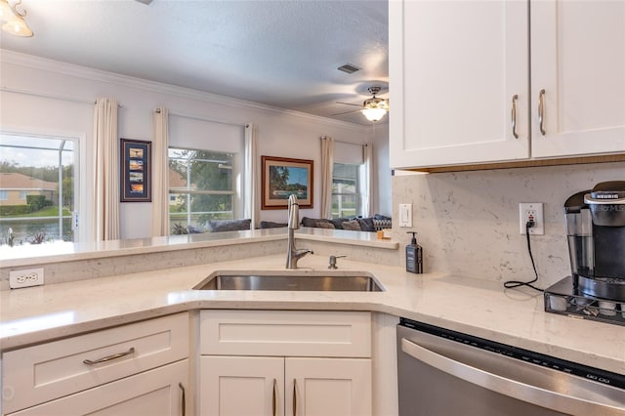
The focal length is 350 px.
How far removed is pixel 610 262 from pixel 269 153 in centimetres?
477

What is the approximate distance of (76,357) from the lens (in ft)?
3.34

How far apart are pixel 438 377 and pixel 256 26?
2.86 m

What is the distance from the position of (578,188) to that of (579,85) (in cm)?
43

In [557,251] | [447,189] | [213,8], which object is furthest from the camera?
[213,8]

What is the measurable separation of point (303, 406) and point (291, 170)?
4.68m

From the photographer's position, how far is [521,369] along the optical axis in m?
0.87

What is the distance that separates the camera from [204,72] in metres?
3.90

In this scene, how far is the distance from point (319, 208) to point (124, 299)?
16.3ft

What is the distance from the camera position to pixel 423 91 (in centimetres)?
133

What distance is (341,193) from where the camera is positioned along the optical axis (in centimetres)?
666

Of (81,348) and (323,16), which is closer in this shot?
(81,348)

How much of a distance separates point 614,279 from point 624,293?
0.19 feet

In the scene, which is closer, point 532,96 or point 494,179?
point 532,96

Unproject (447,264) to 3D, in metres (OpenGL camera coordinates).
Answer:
(0.62, -0.26, -1.60)

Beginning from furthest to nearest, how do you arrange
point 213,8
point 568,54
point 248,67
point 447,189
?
point 248,67
point 213,8
point 447,189
point 568,54

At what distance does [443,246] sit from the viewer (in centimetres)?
162

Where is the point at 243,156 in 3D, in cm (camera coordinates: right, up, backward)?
(-102, 76, -519)

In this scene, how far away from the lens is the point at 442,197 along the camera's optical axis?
5.27 feet

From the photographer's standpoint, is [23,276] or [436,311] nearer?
[436,311]

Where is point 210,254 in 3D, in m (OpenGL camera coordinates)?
(-0.56, -0.25, -1.91)

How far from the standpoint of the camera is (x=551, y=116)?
1038 millimetres

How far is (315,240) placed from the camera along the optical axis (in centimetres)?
219
